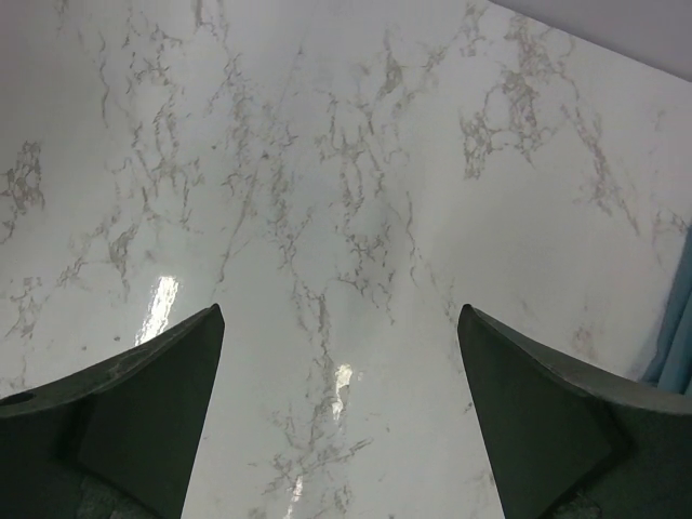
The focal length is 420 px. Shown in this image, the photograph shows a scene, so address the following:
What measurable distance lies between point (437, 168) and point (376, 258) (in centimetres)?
8.3

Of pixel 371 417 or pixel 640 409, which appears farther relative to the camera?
pixel 371 417

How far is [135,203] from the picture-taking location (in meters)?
0.298

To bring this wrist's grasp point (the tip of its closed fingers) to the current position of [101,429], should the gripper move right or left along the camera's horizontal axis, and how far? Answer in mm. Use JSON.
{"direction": "left", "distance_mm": 43}

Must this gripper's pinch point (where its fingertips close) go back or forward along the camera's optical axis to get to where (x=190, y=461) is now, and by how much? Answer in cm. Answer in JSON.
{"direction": "back", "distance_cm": 2.9}

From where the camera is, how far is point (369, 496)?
0.306m

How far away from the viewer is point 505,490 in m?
0.110

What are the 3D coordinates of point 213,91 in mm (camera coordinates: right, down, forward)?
(-95, -123, 306)

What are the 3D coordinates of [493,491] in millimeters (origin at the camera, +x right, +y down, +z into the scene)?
(112, 173, 313)

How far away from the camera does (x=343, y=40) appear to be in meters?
0.315

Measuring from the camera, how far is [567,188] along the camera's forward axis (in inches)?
12.82

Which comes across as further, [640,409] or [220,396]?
[220,396]

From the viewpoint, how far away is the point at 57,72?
0.973 ft

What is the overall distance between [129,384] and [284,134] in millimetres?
252

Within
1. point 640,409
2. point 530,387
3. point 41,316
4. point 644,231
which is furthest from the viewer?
point 644,231

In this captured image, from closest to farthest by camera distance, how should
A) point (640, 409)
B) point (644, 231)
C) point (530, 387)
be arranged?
point (640, 409)
point (530, 387)
point (644, 231)

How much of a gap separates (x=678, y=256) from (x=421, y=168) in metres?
0.218

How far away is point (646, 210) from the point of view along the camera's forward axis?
0.331m

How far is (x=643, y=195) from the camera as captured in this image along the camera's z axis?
33.1cm

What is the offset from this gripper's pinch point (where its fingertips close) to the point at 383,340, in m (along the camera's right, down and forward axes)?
(0.031, 0.037, 0.161)

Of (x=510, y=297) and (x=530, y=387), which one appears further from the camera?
(x=510, y=297)

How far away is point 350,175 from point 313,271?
0.249ft

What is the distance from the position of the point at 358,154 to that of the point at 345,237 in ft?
0.205

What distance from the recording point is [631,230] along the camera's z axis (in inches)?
12.96

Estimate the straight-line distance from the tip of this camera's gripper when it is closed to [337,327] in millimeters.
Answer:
161

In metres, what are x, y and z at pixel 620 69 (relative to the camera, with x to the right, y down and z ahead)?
(0.220, -0.152, 0.333)

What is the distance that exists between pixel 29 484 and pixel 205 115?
0.285m
